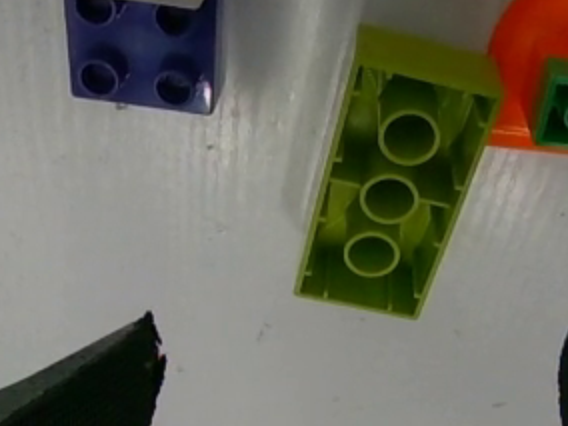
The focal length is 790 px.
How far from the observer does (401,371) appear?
9.22 inches

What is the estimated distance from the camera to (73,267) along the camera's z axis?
0.223 meters

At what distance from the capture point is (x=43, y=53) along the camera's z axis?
0.187 meters

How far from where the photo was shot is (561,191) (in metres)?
0.192

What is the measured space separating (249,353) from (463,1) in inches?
4.77

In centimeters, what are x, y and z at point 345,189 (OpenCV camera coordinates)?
(1.5, -0.6, 18.4)

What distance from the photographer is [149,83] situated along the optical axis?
176mm

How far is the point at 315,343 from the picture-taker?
23.1 cm

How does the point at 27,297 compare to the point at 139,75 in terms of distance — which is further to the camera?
the point at 27,297

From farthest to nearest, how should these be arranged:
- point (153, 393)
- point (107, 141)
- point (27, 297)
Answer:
1. point (27, 297)
2. point (107, 141)
3. point (153, 393)

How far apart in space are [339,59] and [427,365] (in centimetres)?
10.1

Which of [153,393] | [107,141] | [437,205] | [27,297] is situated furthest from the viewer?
[27,297]

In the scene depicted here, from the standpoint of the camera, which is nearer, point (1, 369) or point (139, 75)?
point (139, 75)

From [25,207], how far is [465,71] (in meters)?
0.120

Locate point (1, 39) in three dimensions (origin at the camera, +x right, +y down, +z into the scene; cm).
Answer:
(-6.3, -3.9, 18.7)

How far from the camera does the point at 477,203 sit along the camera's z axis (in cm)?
19.7

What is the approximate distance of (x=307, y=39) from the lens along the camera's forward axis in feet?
0.583

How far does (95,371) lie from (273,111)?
0.086 meters

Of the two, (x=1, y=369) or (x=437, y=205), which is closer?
(x=437, y=205)

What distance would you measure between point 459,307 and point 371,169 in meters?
0.065

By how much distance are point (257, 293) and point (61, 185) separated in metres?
0.059

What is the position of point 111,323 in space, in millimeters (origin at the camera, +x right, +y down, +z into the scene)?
(-50, 32, 234)

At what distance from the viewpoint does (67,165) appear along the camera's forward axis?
204mm
